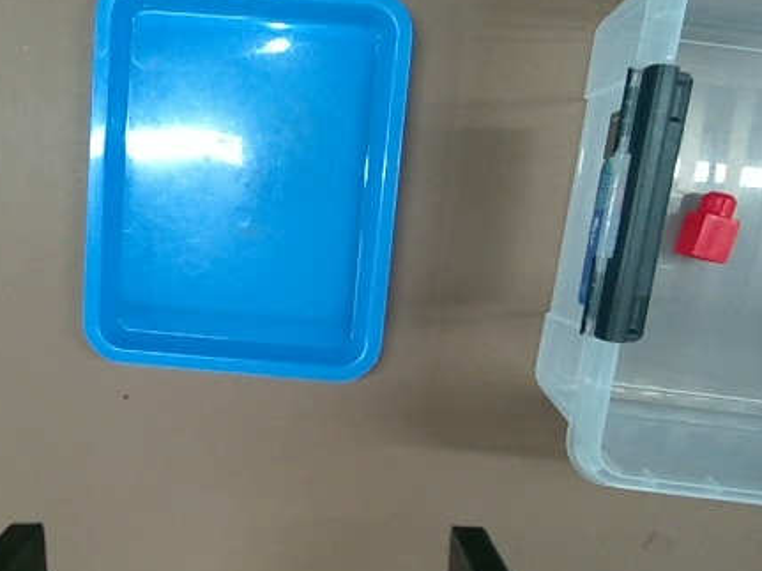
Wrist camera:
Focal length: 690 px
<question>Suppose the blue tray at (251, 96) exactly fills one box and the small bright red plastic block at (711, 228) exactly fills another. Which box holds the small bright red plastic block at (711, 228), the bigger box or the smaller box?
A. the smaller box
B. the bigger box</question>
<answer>A</answer>
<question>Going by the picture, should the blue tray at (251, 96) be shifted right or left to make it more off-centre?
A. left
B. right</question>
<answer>A</answer>
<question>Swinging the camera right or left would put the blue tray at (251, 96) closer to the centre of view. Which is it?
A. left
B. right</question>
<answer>A</answer>
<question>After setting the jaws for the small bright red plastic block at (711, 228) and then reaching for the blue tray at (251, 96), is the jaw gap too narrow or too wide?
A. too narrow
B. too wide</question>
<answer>A</answer>
